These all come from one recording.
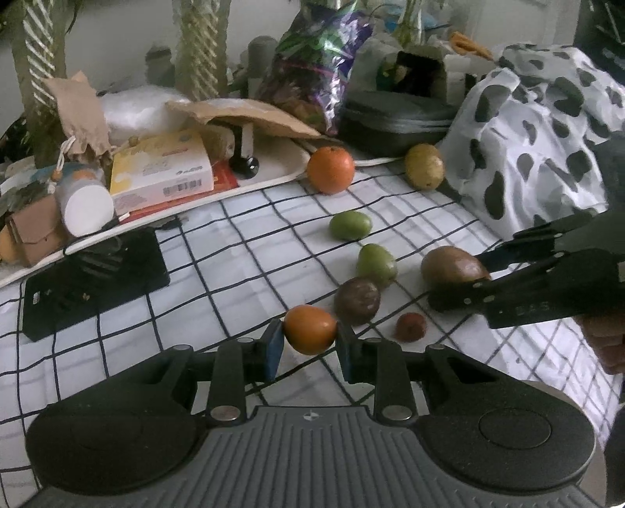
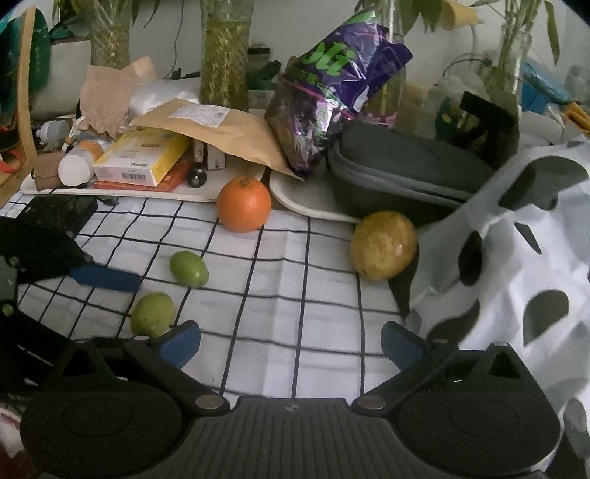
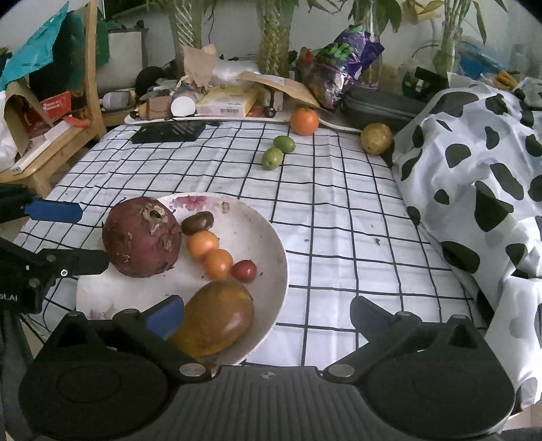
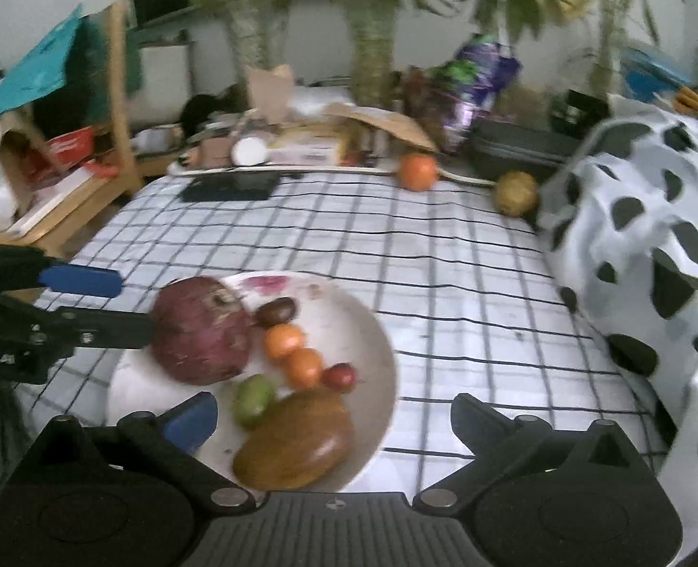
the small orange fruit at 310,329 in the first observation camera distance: 5.5 inches.
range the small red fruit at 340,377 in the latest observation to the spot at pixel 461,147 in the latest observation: 16.5 inches.
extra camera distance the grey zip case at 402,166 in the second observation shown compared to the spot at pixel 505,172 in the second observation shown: 2.1 inches.
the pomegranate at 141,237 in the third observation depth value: 7.4 inches.
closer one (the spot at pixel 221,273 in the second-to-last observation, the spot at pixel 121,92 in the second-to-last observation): The spot at pixel 221,273 in the second-to-last observation.
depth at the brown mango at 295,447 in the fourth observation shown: 6.7 inches.
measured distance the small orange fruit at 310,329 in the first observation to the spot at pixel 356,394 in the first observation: 2.6 inches.
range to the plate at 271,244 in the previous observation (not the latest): 9.2 inches.
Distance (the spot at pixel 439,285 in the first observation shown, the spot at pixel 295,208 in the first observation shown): 6.1 inches.
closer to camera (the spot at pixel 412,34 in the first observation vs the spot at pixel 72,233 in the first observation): The spot at pixel 72,233 in the first observation.
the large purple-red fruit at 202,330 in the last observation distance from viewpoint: 7.9 inches.
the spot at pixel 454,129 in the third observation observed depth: 11.7 inches.
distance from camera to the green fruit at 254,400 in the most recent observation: 8.2 inches.
